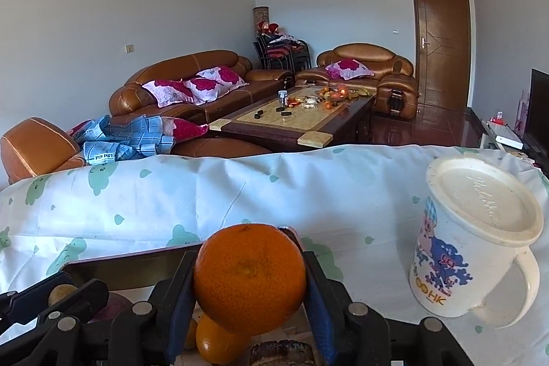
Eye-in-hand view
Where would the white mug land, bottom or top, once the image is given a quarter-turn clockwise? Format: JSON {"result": "bottom"}
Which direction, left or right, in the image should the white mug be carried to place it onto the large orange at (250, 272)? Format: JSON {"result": "left"}
